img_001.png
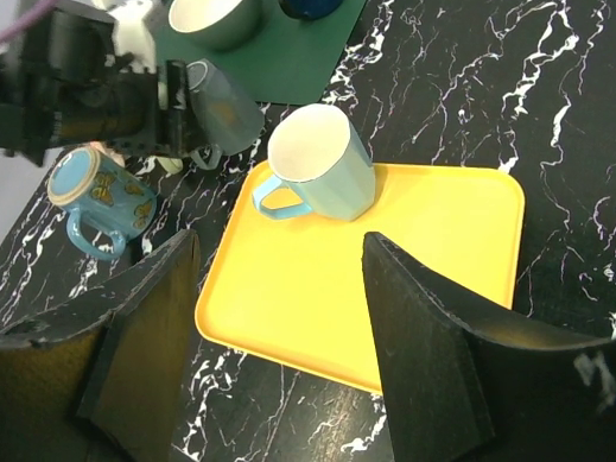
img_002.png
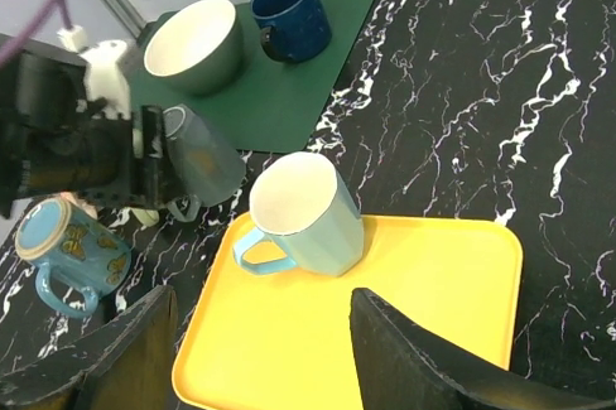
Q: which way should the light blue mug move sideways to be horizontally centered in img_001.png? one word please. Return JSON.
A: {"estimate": "right"}
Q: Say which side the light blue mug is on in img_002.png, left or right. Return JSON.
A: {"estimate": "left"}
